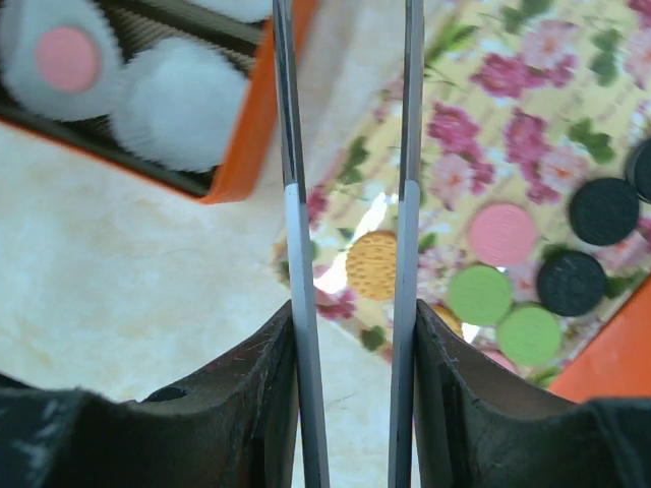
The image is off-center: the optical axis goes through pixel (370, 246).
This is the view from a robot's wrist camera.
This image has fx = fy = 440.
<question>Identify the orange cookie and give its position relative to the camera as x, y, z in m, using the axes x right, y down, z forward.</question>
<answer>(0.001, 0.013, 0.308)</answer>
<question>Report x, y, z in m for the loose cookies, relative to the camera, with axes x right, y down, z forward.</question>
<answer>(0.089, -0.009, 0.301)</answer>
